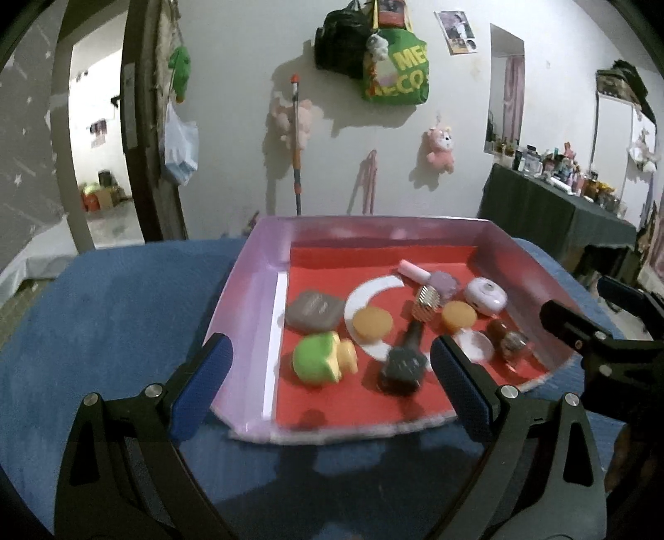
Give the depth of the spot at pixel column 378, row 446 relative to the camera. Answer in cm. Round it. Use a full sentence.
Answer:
The spot at pixel column 378, row 446 sits 14 centimeters from the camera.
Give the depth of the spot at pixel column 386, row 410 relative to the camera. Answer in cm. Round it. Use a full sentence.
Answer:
The spot at pixel column 386, row 410 sits 17 centimeters from the camera.
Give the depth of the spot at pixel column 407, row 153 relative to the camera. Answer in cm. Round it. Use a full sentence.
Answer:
The spot at pixel column 407, row 153 sits 122 centimeters from the camera.
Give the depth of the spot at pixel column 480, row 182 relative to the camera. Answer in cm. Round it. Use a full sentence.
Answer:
The spot at pixel column 480, row 182 sits 132 centimeters from the camera.
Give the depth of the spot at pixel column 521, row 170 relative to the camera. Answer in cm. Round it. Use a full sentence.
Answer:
The spot at pixel column 521, row 170 sits 111 centimeters from the camera.
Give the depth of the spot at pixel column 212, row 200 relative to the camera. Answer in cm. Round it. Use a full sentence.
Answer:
The spot at pixel column 212, row 200 sits 129 centimeters from the camera.
